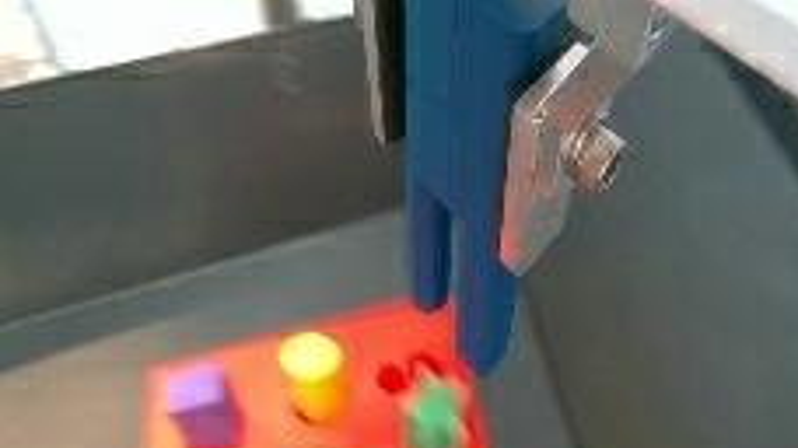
teleop here, will the yellow cylinder at 313,365 fit between the pads at 0.5 inches open? Answer yes or no.
No.

please estimate depth for the yellow cylinder at 313,365
Use inches. Digits only.
13.9

